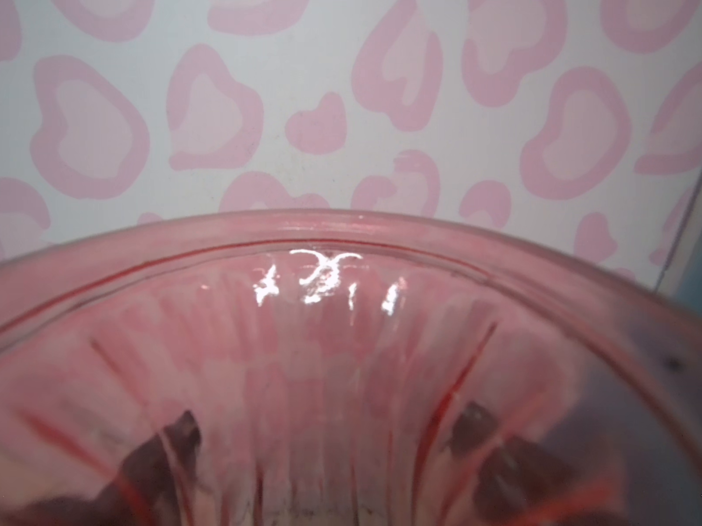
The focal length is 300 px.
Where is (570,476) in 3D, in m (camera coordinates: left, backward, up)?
(-0.075, -0.107, -0.069)

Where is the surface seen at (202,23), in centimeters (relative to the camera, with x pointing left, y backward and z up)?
(8.1, -15.5, 12.2)

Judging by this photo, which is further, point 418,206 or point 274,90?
point 418,206

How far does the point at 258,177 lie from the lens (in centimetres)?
18.2

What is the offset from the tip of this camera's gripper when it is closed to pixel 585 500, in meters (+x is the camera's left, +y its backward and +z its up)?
(-0.084, -0.008, -0.022)

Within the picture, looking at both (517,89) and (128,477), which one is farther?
(517,89)

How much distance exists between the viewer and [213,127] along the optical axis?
0.171m

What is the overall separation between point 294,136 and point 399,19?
8.3cm

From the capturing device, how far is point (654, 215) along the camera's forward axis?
220 millimetres

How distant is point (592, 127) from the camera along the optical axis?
19.7 cm

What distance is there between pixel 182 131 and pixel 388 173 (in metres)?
0.128

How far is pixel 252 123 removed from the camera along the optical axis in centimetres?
17.3

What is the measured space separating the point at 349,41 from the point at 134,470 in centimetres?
19.8

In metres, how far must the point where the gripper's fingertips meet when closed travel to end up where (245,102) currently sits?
0.167

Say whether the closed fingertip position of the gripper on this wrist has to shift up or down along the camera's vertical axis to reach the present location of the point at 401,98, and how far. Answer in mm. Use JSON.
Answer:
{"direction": "up", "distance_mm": 142}

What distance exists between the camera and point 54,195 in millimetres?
170

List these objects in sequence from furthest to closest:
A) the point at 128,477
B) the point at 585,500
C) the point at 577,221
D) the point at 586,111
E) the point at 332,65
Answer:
the point at 577,221 > the point at 586,111 > the point at 332,65 > the point at 585,500 > the point at 128,477

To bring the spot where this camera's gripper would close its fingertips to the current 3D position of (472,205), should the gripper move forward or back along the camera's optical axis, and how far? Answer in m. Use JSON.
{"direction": "forward", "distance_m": 0.110}

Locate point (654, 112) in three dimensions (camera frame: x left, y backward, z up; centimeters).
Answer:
(-18.8, -19.8, 8.8)

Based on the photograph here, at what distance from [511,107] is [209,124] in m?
0.183

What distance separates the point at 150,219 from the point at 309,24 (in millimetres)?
146

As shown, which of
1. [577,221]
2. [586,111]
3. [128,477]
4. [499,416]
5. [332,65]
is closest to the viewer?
[128,477]

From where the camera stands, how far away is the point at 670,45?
7.35 inches

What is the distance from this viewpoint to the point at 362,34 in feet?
0.546

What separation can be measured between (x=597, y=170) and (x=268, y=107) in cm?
21.5

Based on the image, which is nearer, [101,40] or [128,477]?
[128,477]

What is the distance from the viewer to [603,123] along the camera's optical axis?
0.197m
